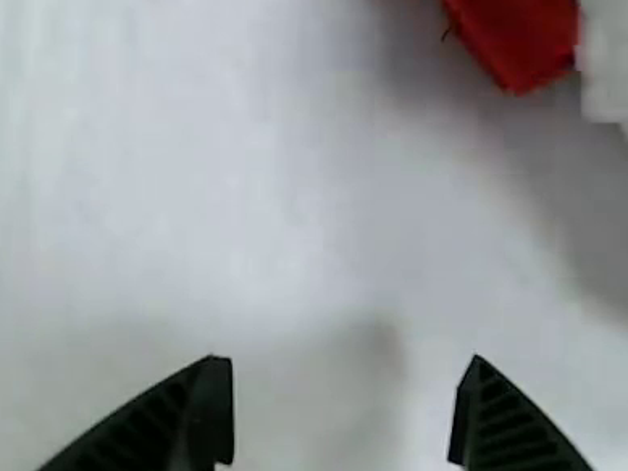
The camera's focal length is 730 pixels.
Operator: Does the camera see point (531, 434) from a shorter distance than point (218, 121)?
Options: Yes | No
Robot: Yes
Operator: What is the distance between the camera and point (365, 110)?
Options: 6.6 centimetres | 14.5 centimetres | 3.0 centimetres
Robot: 14.5 centimetres
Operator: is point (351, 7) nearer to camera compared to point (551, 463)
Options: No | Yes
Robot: No
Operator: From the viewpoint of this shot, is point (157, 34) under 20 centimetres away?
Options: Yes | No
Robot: Yes
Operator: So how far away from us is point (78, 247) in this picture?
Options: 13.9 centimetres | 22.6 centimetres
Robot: 13.9 centimetres
